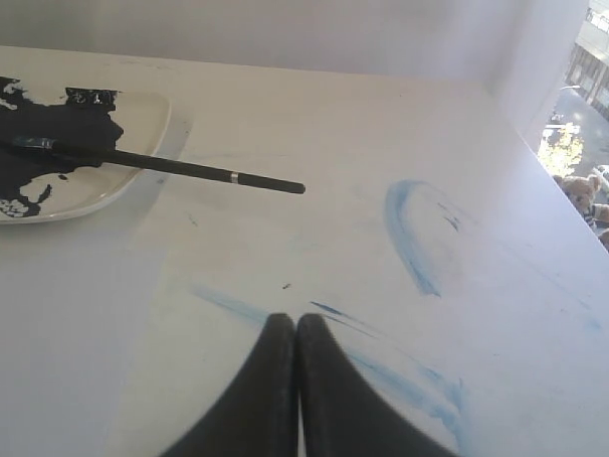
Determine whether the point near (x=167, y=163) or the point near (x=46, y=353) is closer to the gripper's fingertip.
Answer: point near (x=46, y=353)
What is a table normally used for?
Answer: It gives a flat surface to put things on or work at.
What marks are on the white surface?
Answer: It has pale blue streaks and smears.
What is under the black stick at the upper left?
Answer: A whitish tray with black patches
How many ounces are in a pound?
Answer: 16 ounces
